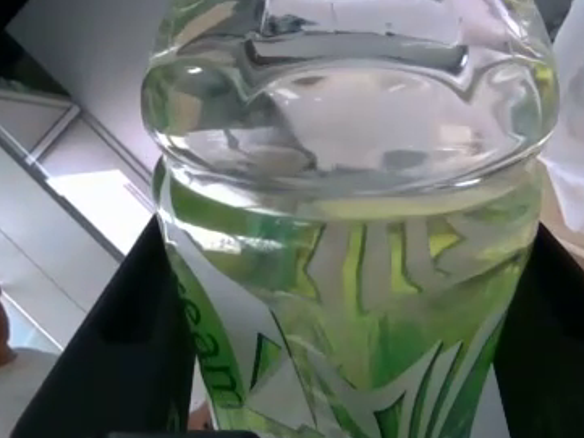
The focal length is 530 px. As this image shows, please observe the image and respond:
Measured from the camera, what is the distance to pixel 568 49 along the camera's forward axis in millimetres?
534

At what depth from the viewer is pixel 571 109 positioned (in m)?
0.541

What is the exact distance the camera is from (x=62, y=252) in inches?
72.16

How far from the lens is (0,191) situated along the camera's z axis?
5.826 feet
